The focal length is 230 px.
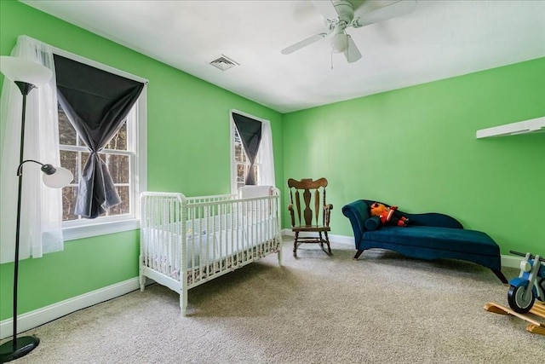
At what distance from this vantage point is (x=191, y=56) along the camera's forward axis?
2.48m

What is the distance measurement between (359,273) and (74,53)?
3.53m

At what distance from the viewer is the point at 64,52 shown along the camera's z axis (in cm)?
188

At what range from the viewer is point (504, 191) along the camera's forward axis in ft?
9.36

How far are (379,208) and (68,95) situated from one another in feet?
12.3

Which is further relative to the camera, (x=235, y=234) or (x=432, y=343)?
(x=235, y=234)

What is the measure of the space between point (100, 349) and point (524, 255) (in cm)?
320

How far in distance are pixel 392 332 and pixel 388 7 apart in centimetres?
222

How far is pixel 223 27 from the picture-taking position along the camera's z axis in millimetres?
2018

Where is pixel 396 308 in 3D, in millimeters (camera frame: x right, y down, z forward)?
(1040, 1058, 1927)

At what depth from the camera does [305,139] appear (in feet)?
14.4

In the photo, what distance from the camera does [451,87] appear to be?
10.2 feet

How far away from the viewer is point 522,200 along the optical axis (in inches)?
109

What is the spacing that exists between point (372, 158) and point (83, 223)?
376 cm

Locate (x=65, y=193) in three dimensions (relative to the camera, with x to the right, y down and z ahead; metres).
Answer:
(-1.77, 0.10, 1.96)

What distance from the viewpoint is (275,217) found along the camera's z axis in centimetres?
293

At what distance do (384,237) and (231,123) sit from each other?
8.65ft

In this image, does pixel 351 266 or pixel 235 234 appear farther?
pixel 351 266

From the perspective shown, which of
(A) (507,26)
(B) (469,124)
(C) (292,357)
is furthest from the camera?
(B) (469,124)

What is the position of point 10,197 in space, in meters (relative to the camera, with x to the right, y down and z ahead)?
(-1.84, 0.11, 1.61)

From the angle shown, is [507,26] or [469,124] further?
[469,124]

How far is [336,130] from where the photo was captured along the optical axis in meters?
4.02

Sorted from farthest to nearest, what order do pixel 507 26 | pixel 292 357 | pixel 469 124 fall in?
pixel 469 124 > pixel 507 26 > pixel 292 357
